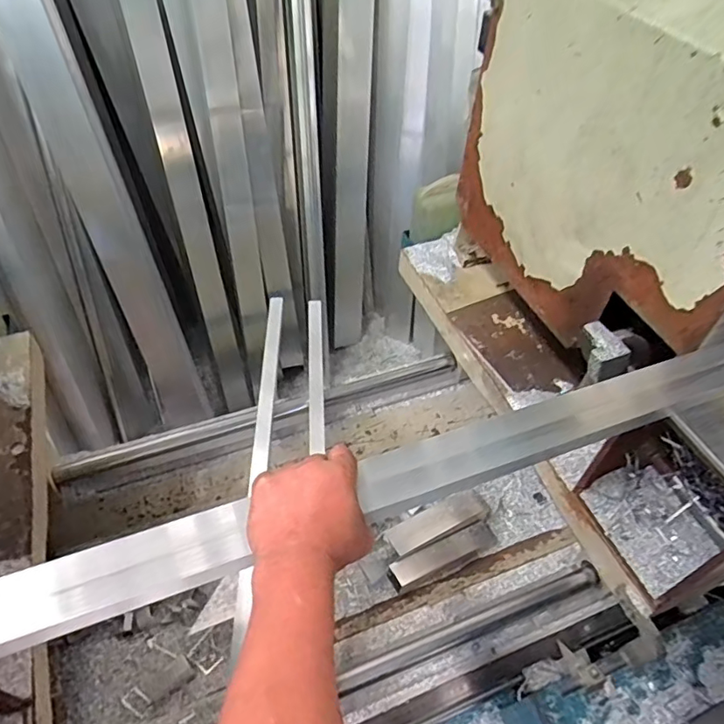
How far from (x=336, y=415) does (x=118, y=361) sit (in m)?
0.703

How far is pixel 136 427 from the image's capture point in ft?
4.906

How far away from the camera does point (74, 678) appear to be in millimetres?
768

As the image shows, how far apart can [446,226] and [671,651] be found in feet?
2.742

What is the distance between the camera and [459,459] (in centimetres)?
58.8

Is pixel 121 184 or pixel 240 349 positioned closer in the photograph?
pixel 121 184

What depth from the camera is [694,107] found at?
53.3cm

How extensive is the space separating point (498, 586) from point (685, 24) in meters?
0.745

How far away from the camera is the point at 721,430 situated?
58.2 centimetres

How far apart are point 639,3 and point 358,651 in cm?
85.4

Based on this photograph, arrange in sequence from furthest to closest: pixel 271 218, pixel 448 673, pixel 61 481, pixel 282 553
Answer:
pixel 271 218 > pixel 61 481 > pixel 448 673 > pixel 282 553

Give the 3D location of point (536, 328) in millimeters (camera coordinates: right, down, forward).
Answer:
(316, -61, 1002)

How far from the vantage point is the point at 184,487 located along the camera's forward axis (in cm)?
96.1

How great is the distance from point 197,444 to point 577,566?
65.1 cm

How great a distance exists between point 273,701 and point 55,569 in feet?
0.966

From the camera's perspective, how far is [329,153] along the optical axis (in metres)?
1.561

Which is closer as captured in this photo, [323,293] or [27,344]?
[27,344]

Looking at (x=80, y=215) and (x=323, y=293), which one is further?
(x=323, y=293)

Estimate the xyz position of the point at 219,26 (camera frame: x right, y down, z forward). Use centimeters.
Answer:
(-28.7, -67.7, 111.6)

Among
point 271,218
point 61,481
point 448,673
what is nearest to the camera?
point 448,673

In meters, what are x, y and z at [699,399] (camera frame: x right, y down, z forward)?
(0.388, 0.043, 0.635)

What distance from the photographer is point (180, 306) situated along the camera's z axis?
1613mm

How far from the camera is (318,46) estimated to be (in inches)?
57.86
